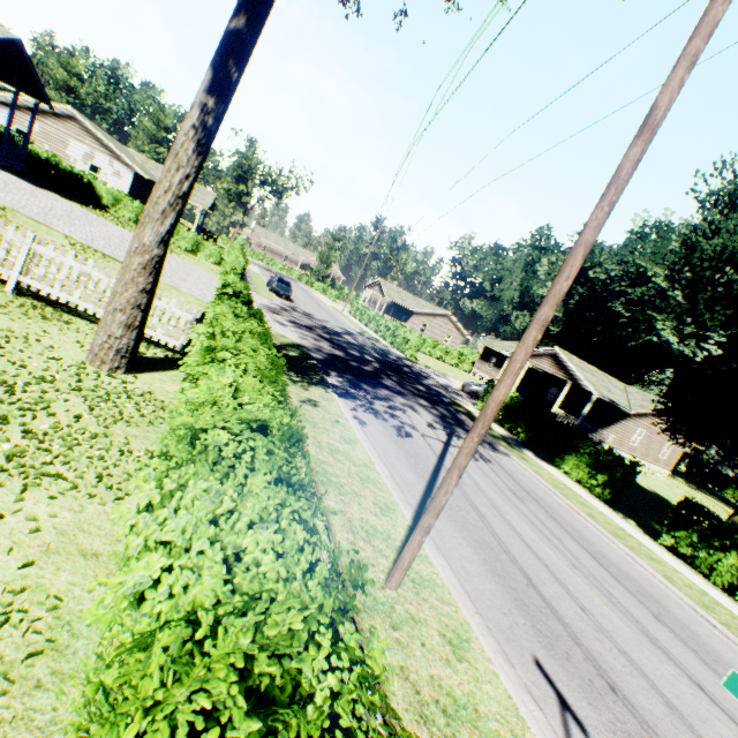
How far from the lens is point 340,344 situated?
80.1 ft

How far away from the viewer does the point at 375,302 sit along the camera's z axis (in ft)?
232

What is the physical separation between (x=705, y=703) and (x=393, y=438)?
815 cm

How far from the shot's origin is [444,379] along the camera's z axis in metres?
31.9

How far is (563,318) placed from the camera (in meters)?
53.7

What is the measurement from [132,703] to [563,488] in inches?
663

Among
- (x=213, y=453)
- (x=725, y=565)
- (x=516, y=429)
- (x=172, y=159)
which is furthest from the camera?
(x=516, y=429)

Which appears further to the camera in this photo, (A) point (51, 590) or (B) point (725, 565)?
(B) point (725, 565)

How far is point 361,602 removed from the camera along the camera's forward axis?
190 inches

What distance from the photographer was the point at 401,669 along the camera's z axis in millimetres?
4195

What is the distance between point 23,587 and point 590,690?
7216mm

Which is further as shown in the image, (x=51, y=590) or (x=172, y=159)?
(x=172, y=159)

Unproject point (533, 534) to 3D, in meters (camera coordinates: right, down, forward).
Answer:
(4.31, 4.34, 9.67)

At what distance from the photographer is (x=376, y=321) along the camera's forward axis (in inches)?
1718

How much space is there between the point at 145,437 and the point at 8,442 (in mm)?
1679

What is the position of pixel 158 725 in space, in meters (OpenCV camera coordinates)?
(-0.74, 1.25, 1.30)

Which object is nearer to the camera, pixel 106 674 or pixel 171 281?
pixel 106 674

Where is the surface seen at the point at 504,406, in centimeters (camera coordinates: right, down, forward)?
(839, 232, 2284)

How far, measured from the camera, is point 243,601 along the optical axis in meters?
1.76

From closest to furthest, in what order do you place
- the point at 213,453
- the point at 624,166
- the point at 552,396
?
the point at 213,453
the point at 624,166
the point at 552,396

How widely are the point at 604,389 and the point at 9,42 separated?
44.9 metres

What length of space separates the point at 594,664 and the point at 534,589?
4.60 ft

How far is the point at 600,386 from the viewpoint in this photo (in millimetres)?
30062
